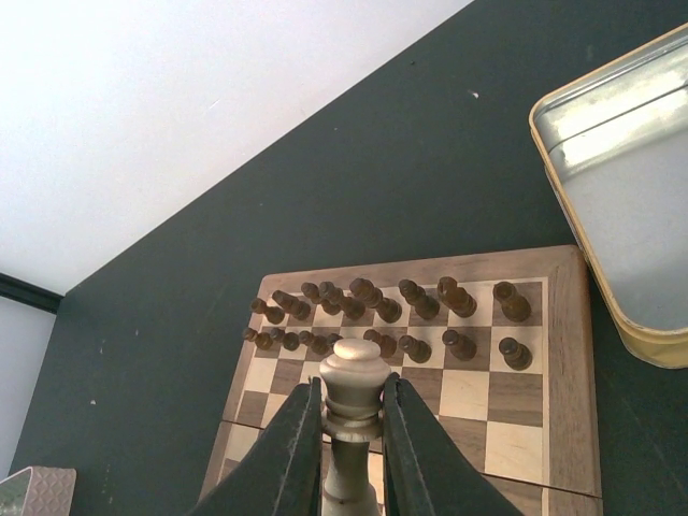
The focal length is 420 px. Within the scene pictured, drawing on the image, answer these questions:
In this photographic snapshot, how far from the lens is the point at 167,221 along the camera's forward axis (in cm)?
68.3

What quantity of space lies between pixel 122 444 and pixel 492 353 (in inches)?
17.44

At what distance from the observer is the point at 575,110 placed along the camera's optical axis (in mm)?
294

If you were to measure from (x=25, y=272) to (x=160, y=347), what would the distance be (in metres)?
0.46

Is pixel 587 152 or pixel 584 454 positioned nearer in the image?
pixel 584 454

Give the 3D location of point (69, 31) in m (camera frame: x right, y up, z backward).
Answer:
(-0.310, 0.261, -0.478)

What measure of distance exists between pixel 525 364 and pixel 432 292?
84mm

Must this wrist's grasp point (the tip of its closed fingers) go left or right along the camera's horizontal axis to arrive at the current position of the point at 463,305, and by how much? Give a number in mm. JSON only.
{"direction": "right", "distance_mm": 79}

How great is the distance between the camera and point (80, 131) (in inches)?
22.74

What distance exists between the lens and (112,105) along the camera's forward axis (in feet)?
1.82

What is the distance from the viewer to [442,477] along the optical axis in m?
0.06

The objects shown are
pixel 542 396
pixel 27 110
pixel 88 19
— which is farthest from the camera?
pixel 27 110

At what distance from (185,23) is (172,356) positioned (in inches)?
15.55

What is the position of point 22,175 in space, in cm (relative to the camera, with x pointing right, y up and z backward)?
(-47.3, 12.4, -61.9)

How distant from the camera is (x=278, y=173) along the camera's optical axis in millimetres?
553

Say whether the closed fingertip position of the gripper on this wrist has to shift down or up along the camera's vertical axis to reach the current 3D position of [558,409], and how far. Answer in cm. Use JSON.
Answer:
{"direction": "down", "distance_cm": 5.0}

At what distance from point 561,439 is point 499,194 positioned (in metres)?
0.19

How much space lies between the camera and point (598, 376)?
24.8 centimetres

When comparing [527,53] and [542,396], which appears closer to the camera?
[542,396]

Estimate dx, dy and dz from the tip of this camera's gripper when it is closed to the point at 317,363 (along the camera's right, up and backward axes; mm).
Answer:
(-21, -51, -246)

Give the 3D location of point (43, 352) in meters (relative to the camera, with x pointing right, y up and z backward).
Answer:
(-0.568, -0.178, -0.797)

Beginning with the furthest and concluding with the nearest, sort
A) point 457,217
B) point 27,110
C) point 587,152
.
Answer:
point 27,110
point 457,217
point 587,152

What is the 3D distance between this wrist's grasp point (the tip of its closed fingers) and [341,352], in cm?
1.3

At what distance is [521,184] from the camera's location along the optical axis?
0.34m

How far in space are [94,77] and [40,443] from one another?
1.684 feet

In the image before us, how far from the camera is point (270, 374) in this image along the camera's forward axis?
0.37 m

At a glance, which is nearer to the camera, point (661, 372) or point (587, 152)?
point (661, 372)
